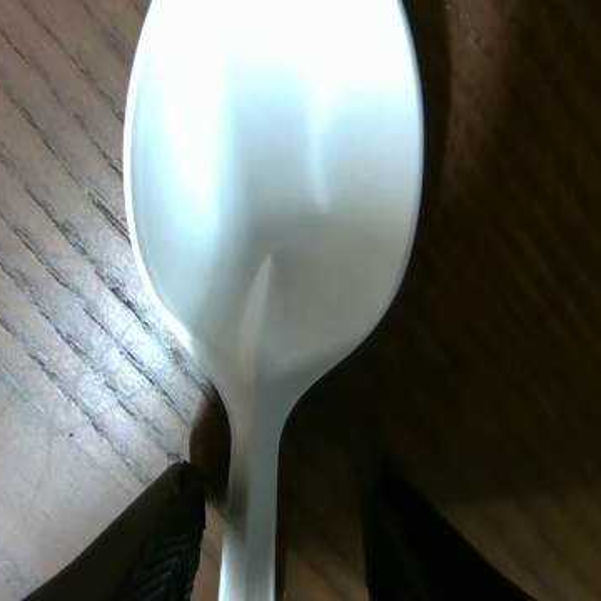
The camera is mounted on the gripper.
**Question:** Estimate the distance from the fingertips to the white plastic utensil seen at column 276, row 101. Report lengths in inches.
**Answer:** 2.5 in

